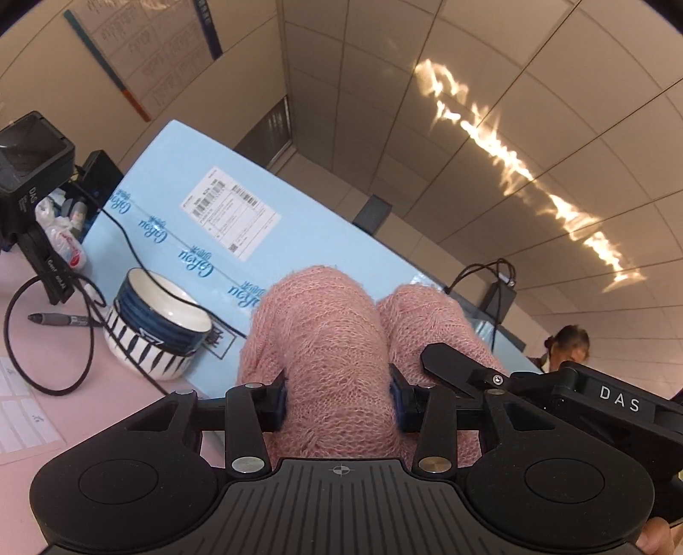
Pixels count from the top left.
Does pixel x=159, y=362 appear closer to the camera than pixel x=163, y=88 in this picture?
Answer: yep
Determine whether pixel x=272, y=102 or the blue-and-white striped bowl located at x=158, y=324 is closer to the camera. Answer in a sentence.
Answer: I'd say the blue-and-white striped bowl located at x=158, y=324.
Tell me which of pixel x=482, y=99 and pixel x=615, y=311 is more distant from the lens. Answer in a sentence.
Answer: The farther one is pixel x=615, y=311.
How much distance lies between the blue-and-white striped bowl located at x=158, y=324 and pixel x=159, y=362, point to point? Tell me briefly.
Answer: Estimated: 4.1 cm.
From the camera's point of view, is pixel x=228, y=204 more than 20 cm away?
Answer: yep
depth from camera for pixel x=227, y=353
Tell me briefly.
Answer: 36.1 cm, roughly.
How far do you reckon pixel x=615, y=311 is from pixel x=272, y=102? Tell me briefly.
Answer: Best guess: 430.1 cm.
